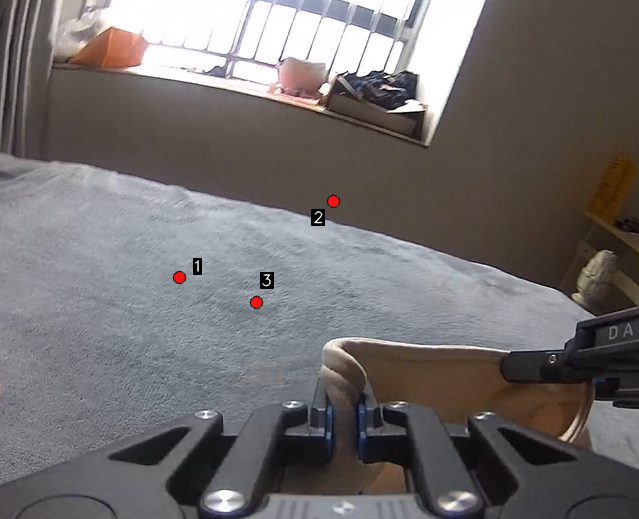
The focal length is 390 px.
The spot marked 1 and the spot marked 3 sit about 89 millimetres from each other.
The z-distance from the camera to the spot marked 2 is 1362 millimetres.
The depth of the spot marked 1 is 407 millimetres.
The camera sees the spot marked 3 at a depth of 406 millimetres.
